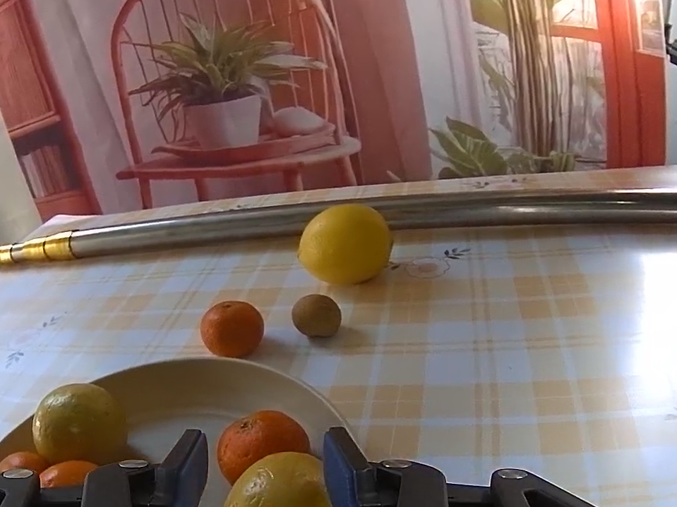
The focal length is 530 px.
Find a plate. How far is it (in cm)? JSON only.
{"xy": [164, 398], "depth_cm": 27.5}
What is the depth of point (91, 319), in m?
0.404
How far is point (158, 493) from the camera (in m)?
0.099
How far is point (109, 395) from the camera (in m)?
0.251
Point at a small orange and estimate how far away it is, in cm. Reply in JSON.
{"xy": [266, 433], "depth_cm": 20.9}
